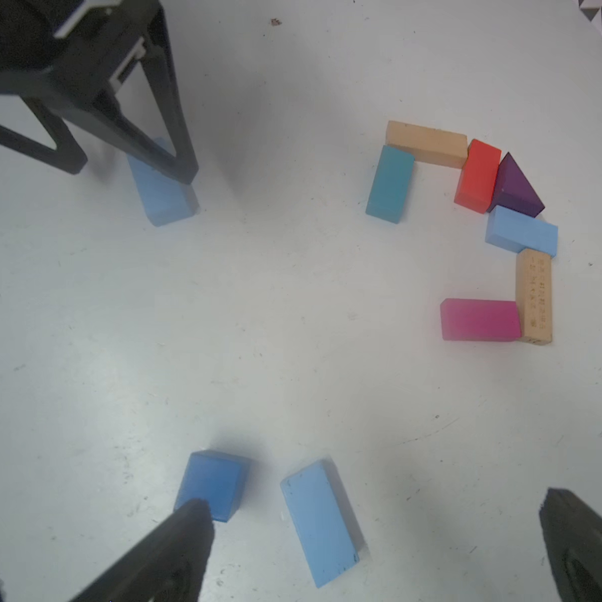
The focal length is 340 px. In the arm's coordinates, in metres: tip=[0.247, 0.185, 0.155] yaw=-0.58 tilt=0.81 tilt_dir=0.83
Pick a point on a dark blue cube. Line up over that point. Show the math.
Dark blue cube: at (214, 485)
Where the gripper would land: (309, 461)
Offset right in the picture ≈ -0.054 m
Offset up in the picture ≈ -0.010 m
Picture right, in the arm's axes = (cos(yaw), sin(yaw)) = (cos(-0.58), sin(-0.58)) = (0.836, -0.548)
Picture up, in the arm's axes = (-sin(yaw), cos(yaw)) = (0.548, 0.836)
Move = offset right · picture right + offset up · picture up = -0.054 · (0.836, -0.548) + (-0.010) · (0.548, 0.836) = (-0.051, 0.021) m
New position = tip + move = (0.247, 0.185) + (-0.051, 0.021) = (0.196, 0.206) m
Distance to move = √((-0.051)² + 0.021²) = 0.055 m
Lined up to begin with (within 0.02 m)? 0.055 ≥ 0.02, so no
